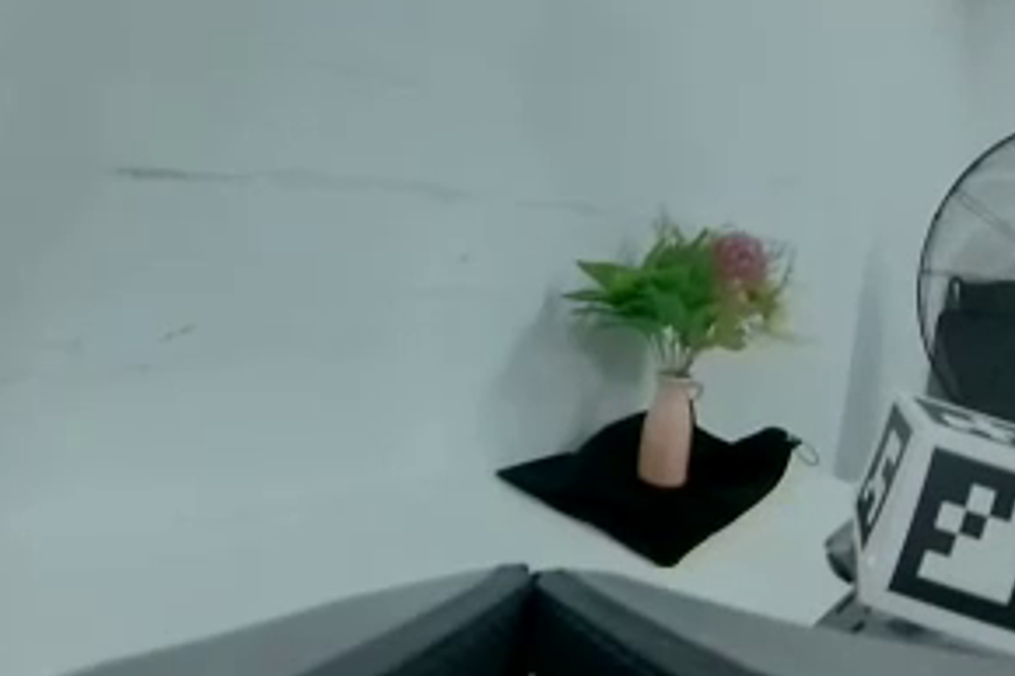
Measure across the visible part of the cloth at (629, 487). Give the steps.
Real span: about 29.7 cm
Edge pixels: (498, 475), (756, 500)
Span in pixels = sqrt((756 - 498)^2 + (500 - 475)^2) = 259 px
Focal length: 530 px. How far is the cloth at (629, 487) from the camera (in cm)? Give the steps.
Distance = focal length * real span / span in pixels = 530 * 29.7 / 259 = 60.8 cm
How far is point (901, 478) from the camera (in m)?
0.15
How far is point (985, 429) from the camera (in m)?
0.16
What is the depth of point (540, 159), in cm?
58.9
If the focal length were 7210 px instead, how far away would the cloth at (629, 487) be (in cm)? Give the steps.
Distance = focal length * real span / span in pixels = 7210 * 29.7 / 259 = 826.8 cm
